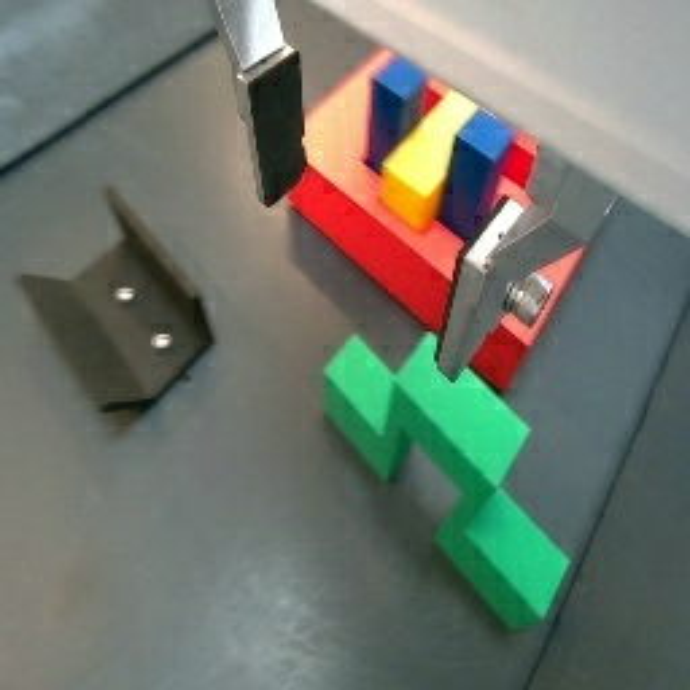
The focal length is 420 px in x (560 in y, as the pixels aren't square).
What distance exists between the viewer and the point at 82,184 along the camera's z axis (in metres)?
0.40

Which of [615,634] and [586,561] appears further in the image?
[586,561]

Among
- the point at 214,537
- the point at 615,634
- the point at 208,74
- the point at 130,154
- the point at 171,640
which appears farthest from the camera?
the point at 208,74

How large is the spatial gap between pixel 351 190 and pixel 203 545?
8.67 inches

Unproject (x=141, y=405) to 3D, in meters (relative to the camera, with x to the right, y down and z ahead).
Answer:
(-0.145, 0.034, 0.311)

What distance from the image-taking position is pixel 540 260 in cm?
10.1

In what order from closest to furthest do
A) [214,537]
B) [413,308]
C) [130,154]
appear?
[214,537], [413,308], [130,154]

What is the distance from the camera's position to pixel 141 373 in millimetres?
316

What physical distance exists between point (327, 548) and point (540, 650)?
136 mm

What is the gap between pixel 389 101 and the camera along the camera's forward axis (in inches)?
11.69

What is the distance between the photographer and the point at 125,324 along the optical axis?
333mm

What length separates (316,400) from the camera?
0.32 meters

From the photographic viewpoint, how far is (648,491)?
0.868 feet

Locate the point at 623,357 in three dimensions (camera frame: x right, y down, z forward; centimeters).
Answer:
(23.0, 0.7, 33.4)

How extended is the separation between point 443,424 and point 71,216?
0.37 m

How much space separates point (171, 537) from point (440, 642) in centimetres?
17.7

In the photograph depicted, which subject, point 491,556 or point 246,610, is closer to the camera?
point 491,556

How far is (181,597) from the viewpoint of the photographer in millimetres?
260

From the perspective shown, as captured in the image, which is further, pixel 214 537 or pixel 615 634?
pixel 214 537

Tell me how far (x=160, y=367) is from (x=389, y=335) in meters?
0.18

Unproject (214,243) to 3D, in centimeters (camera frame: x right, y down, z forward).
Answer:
(-11.0, -6.8, 37.5)

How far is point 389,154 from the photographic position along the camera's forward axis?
0.32m

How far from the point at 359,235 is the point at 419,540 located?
0.18m
